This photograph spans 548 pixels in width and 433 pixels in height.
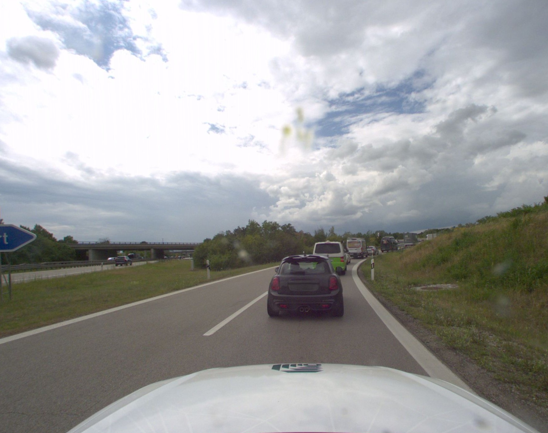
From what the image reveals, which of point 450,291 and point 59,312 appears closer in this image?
point 59,312

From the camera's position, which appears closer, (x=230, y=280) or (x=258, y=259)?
(x=230, y=280)

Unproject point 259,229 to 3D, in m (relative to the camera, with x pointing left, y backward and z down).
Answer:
(2.57, -56.15, 2.41)

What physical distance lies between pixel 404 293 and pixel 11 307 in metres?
12.5

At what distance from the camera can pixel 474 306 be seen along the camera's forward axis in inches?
297

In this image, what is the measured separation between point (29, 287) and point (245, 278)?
1181cm

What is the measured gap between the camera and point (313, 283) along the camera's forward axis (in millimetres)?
6539

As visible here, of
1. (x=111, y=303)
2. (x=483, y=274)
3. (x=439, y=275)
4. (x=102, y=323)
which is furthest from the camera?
(x=439, y=275)

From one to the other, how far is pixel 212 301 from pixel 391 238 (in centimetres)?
5117

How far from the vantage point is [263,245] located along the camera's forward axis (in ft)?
163

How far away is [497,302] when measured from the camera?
775 cm

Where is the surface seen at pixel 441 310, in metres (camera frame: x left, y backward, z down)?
(-3.94, -6.70, 2.18)

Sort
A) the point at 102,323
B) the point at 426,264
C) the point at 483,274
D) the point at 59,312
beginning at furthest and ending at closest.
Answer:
the point at 426,264 → the point at 483,274 → the point at 59,312 → the point at 102,323

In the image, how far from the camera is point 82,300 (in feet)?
34.4

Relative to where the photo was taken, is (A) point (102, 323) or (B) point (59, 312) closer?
(A) point (102, 323)

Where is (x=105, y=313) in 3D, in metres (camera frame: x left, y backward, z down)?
(4.27, -7.78, 2.46)

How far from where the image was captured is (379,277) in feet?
49.4

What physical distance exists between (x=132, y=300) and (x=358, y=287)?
7.94 m

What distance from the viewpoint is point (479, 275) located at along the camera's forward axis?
32.4ft

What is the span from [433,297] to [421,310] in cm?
267

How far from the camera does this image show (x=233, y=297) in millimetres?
9946

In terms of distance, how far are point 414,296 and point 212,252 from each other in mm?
32936

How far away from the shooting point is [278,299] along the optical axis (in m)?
6.43
